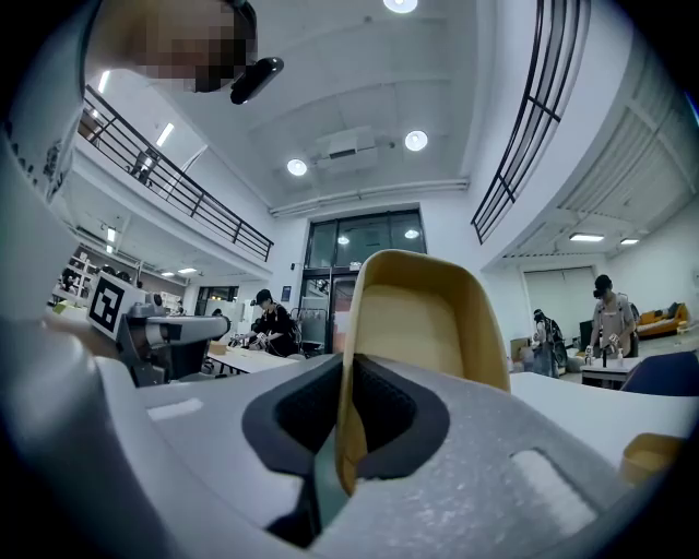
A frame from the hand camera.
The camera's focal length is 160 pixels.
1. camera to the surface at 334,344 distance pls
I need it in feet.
Looks like 12.6 feet.
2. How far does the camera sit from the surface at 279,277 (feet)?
Somewhere near 15.1 feet.
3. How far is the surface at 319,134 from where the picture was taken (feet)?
The depth is 11.2 feet.
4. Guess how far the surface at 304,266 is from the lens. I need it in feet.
The camera is 15.6 feet from the surface at 304,266.
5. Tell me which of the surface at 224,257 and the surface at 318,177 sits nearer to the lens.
The surface at 224,257 is closer.
